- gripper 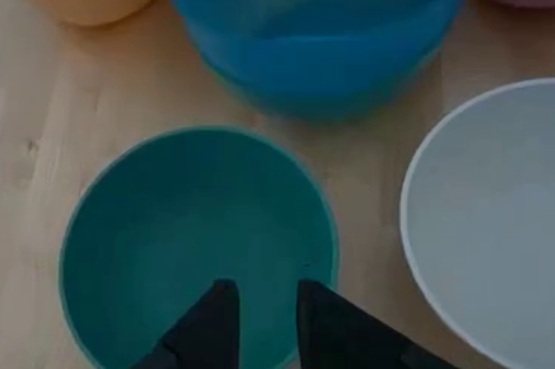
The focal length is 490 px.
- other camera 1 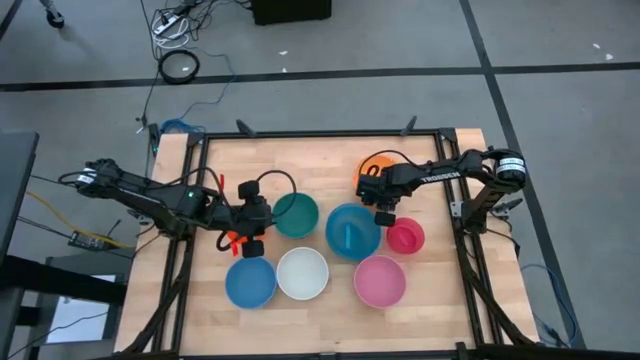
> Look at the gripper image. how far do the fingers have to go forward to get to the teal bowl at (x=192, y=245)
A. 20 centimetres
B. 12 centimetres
A.
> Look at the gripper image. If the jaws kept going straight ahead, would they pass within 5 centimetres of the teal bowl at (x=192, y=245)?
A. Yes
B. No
B.
